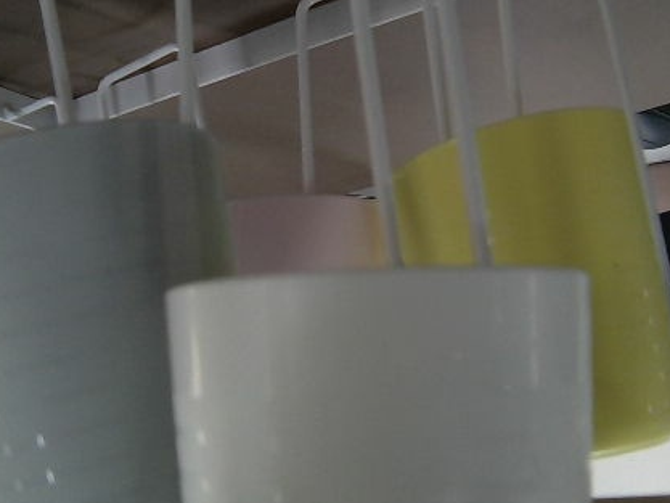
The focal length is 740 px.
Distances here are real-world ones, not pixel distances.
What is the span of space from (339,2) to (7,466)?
0.595ft

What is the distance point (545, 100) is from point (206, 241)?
1.009ft

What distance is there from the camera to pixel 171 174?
0.140 metres

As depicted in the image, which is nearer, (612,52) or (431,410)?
(431,410)

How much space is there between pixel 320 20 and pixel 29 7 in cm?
9.8

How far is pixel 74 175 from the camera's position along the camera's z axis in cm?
13.0

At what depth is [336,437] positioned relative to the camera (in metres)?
0.094

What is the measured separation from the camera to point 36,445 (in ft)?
0.434

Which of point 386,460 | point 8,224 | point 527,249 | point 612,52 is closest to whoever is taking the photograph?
point 386,460

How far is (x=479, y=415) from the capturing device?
0.315ft

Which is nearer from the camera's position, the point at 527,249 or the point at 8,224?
the point at 8,224

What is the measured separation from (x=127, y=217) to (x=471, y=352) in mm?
69

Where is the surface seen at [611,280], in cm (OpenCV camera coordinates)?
(6.6, 0.7, 18.0)

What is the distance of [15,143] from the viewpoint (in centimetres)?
12.8

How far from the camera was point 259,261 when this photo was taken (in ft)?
0.689

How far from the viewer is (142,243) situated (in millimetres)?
135

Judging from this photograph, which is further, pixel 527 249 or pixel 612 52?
pixel 527 249

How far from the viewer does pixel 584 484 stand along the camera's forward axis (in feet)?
0.364

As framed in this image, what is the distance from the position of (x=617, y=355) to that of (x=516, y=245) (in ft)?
0.113

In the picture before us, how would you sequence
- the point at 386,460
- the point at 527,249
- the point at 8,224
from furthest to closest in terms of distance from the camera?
the point at 527,249, the point at 8,224, the point at 386,460

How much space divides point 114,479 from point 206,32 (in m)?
0.183

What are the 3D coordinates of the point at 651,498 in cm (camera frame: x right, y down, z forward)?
(6.2, 4.9, 15.0)

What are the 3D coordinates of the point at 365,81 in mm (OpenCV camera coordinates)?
(6, -34, 145)
